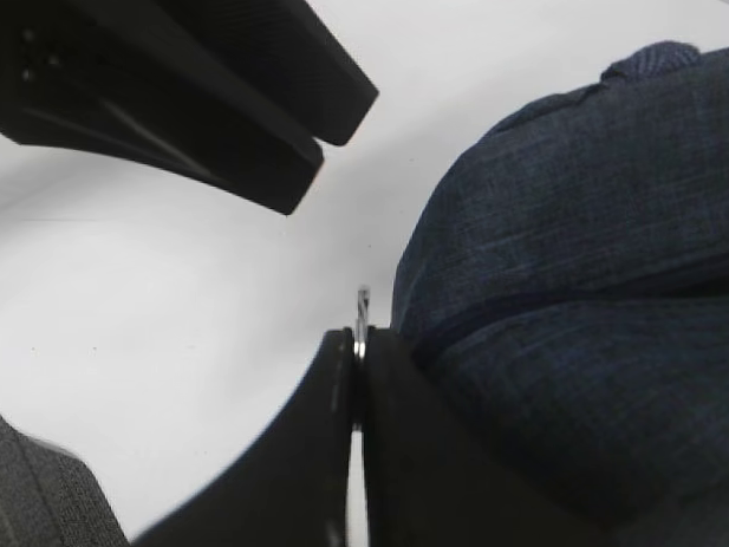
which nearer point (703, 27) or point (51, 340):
point (51, 340)
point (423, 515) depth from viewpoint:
6.3 cm
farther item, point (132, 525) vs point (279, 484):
point (132, 525)
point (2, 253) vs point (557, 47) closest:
point (2, 253)
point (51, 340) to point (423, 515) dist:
33.1 cm
